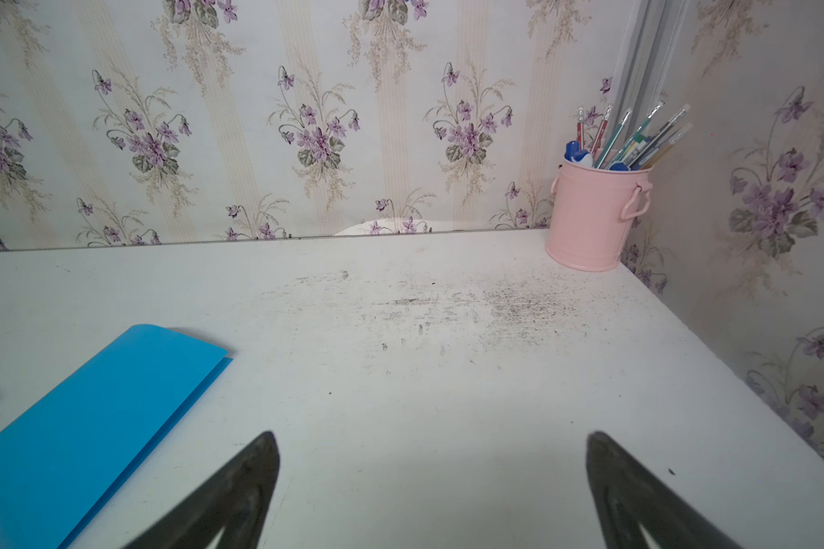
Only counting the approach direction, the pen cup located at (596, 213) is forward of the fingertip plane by 294 millimeters.
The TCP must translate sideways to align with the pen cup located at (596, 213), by 197 millimeters to the right.
